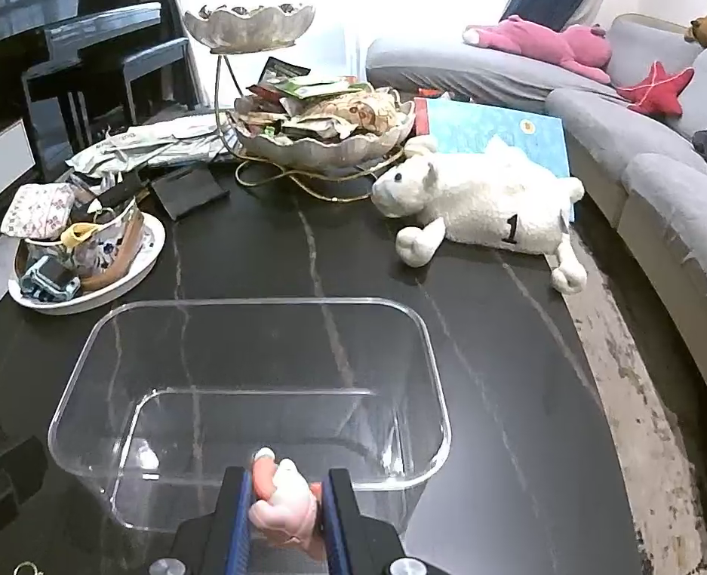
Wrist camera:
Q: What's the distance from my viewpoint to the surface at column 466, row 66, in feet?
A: 5.9
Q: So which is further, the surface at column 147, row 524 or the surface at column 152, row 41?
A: surface at column 152, row 41
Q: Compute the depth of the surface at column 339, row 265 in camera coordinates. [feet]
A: 1.8
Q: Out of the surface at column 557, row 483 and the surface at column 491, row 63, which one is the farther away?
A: surface at column 491, row 63
